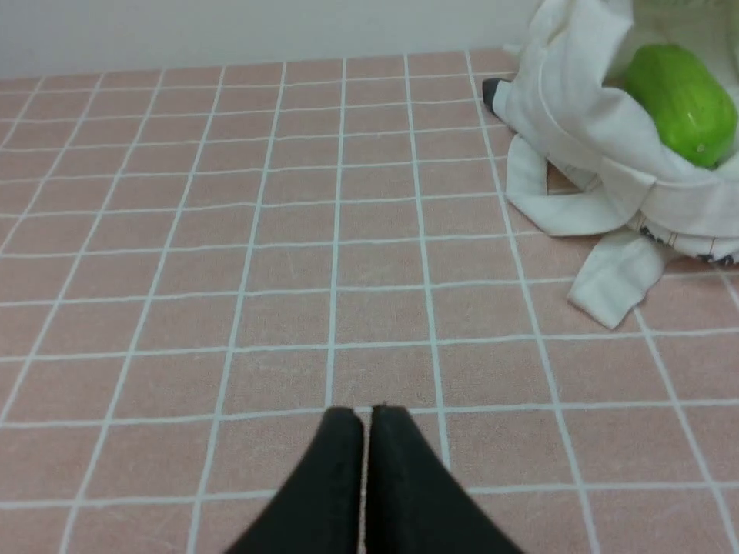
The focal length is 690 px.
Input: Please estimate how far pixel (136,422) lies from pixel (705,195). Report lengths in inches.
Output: ~9.8 inches.
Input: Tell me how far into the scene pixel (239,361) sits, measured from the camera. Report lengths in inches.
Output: ~12.0 inches.
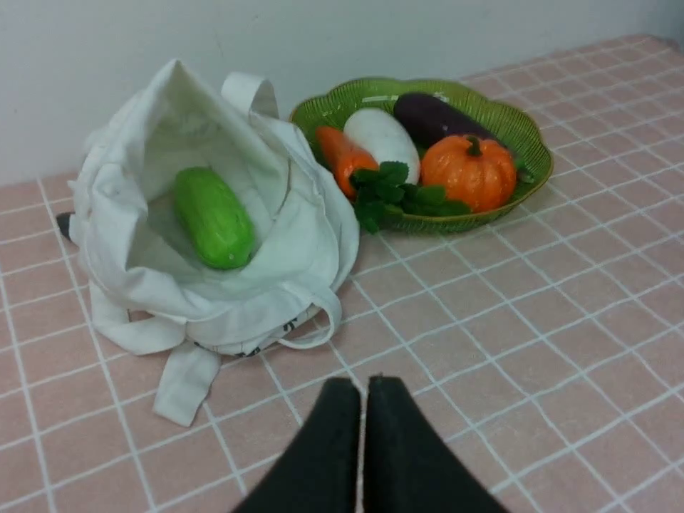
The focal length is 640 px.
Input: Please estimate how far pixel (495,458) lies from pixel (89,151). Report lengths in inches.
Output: ~13.3 inches.
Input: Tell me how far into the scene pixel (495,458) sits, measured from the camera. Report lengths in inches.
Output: ~15.2 inches.
